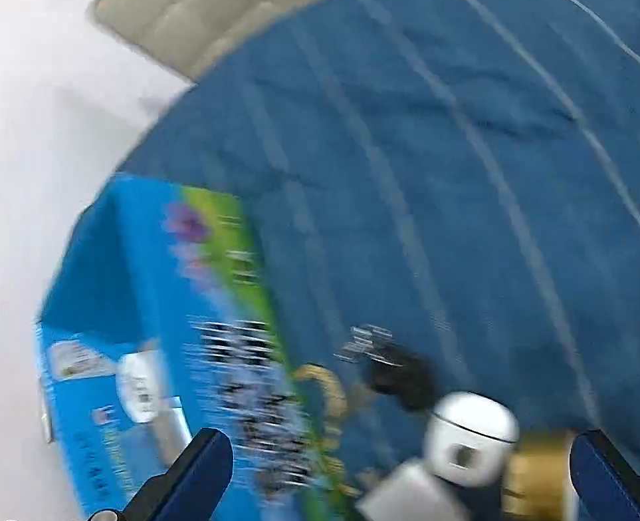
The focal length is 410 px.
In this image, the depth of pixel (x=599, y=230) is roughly 190 millimeters.
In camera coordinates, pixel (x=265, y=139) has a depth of 346 millimeters.
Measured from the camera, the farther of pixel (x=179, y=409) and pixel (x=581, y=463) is pixel (x=179, y=409).
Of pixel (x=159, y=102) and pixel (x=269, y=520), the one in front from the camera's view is pixel (x=269, y=520).
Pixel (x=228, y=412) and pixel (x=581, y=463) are 193 millimeters apart.
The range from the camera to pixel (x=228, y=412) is 227 millimeters.
